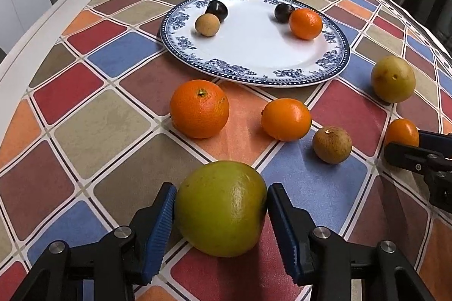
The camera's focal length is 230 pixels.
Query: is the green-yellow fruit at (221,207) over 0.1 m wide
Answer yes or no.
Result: no
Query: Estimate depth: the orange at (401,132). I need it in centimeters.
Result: 14.5 cm
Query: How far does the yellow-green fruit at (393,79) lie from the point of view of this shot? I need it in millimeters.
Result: 168 mm
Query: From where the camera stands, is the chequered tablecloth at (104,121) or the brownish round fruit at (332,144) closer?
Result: the brownish round fruit
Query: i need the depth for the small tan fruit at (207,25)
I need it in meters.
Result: 0.227 m
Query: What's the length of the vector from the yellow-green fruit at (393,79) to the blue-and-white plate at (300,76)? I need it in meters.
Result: 0.092 m
